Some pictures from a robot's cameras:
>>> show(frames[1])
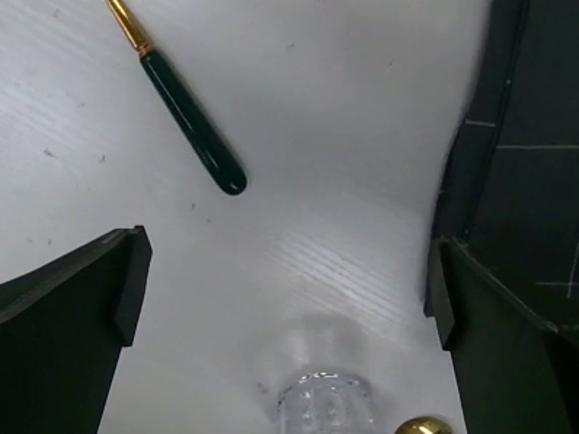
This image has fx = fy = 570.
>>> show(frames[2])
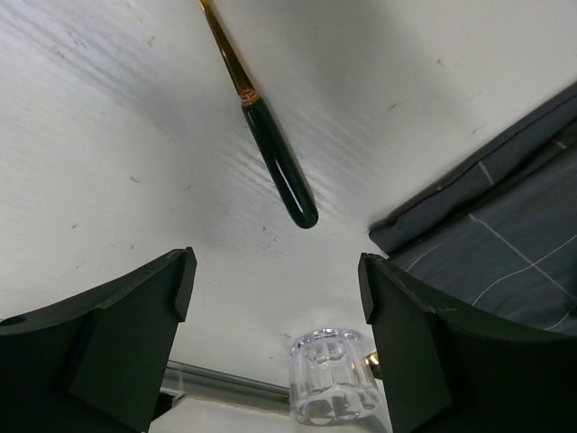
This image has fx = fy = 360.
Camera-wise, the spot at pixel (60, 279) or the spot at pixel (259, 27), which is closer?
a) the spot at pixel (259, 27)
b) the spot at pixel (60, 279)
a)
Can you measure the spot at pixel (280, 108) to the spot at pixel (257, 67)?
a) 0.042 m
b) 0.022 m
b)
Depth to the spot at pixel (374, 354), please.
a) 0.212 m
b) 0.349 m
b)
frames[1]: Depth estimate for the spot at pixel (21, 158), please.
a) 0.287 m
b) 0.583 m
a)
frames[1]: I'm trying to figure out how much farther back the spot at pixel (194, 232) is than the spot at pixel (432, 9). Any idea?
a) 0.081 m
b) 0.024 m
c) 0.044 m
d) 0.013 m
c)
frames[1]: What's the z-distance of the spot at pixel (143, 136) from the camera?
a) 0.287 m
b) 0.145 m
a)
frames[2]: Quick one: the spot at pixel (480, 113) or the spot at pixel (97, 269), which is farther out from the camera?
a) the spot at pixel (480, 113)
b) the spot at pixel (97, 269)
b)
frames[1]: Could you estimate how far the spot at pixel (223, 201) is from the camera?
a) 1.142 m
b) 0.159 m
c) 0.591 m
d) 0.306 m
d)
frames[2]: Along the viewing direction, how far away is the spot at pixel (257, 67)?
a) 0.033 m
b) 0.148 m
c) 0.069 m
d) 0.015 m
b)
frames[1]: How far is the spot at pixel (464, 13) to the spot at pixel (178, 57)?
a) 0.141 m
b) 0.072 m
a)
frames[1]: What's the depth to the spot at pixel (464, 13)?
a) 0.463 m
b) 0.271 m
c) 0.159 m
b)
